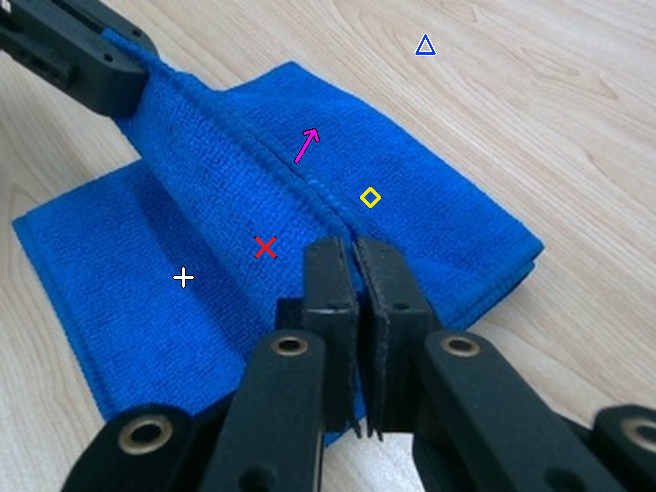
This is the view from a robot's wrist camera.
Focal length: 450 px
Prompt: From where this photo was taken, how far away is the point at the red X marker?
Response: ~11.1 centimetres.

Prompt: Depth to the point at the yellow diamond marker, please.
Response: ~18.4 centimetres.

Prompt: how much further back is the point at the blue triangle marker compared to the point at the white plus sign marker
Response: ~10.7 centimetres.

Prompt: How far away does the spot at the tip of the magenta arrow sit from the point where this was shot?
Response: ~20.7 centimetres.

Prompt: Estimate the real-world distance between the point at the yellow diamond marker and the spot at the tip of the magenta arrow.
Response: ~4.8 centimetres.

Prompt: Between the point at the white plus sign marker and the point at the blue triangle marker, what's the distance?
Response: ~20.8 centimetres.

